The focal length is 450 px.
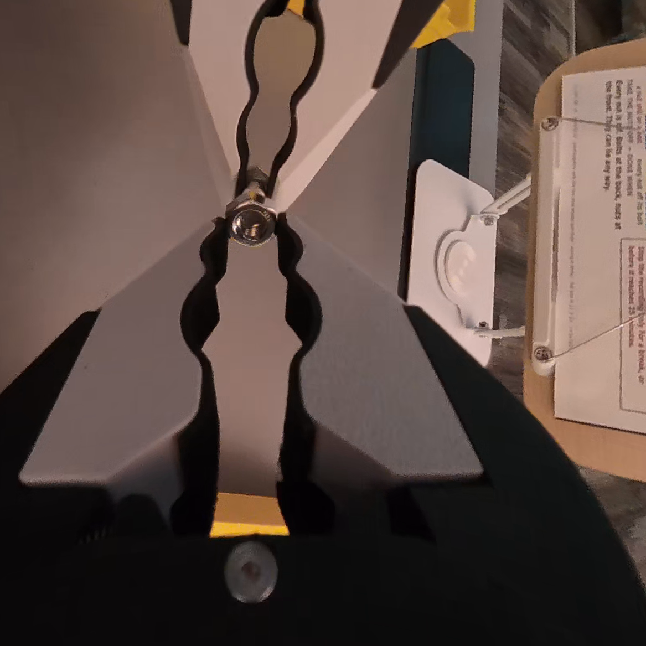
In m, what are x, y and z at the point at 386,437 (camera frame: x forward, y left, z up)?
(0.074, -0.009, -0.016)

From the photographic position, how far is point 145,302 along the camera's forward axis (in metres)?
0.093

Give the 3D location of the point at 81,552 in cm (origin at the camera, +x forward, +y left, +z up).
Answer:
(5.3, 2.9, -2.6)

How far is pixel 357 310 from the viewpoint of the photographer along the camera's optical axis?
0.319 feet

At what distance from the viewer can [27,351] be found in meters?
0.246

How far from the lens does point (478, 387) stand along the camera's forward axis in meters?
0.085

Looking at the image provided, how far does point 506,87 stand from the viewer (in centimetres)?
220.2

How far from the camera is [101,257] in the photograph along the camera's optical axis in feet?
0.889

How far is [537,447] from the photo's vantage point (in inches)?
3.02

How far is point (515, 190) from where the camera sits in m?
0.472

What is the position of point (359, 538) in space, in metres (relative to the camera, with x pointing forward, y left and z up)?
(0.058, -0.003, -0.025)

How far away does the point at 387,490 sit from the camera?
69 mm
